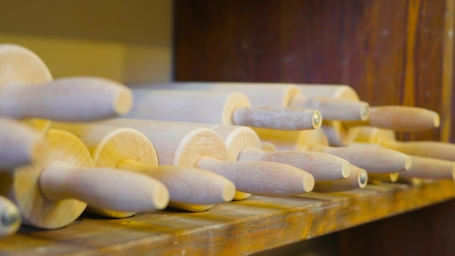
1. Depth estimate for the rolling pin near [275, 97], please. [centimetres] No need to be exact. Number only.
117
